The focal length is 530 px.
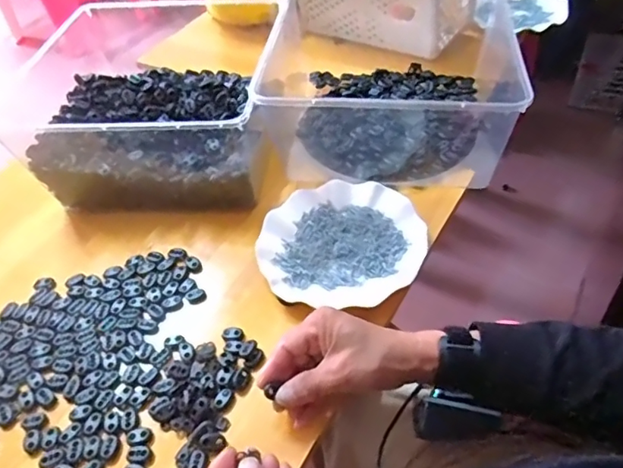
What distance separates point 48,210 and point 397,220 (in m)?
0.44

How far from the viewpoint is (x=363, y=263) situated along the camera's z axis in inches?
22.77

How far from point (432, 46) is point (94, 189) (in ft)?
1.84

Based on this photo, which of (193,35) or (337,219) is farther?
(193,35)

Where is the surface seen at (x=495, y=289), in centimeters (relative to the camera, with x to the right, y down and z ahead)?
(40.6, 12.1, 113.7)

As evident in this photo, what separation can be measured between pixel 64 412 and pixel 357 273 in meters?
0.31

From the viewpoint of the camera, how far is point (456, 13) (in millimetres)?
913

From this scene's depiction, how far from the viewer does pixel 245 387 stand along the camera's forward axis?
0.50 m

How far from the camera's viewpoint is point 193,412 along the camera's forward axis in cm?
48.5

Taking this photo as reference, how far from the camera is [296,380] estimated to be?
44.8 cm

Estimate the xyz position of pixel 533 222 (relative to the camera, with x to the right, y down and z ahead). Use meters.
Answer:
(0.545, -0.029, 1.260)

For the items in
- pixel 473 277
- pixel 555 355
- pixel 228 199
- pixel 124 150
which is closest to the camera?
pixel 555 355

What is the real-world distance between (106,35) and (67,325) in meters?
2.14

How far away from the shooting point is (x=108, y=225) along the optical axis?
0.69m

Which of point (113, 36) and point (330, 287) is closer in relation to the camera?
point (330, 287)

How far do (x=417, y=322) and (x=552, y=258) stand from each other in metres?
0.38

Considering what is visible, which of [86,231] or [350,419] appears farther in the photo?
[86,231]

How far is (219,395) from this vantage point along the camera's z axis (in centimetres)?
49.6

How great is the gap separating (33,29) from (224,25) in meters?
1.70

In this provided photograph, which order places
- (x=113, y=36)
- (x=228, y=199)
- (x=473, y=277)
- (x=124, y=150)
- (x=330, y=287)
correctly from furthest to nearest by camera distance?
1. (x=113, y=36)
2. (x=473, y=277)
3. (x=124, y=150)
4. (x=228, y=199)
5. (x=330, y=287)

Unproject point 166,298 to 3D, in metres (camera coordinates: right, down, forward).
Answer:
(-0.155, 0.069, 0.584)

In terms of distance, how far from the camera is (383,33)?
0.90 meters

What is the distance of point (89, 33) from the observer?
7.756 feet
